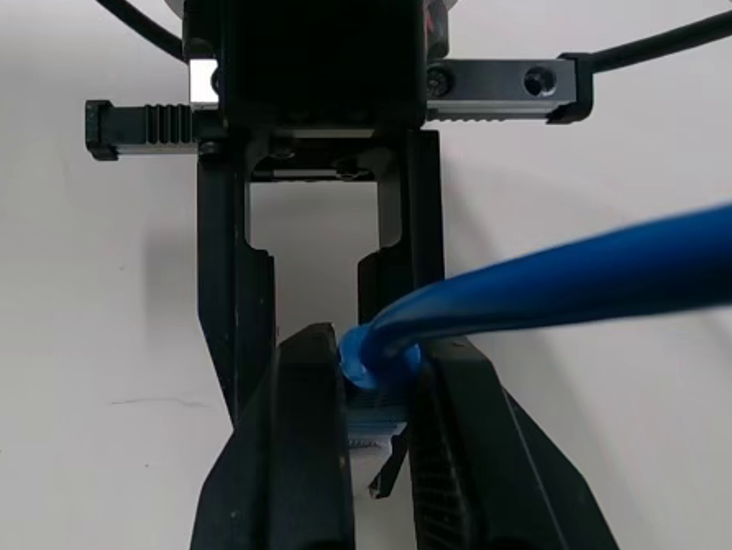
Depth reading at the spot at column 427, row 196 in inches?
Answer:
5.2 inches
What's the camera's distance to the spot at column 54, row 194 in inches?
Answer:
7.7 inches
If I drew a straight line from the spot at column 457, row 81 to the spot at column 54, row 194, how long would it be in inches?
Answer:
5.2 inches
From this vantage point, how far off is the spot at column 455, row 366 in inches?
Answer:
3.0 inches
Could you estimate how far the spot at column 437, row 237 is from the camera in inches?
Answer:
5.2 inches
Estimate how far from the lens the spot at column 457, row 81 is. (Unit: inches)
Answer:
5.1 inches
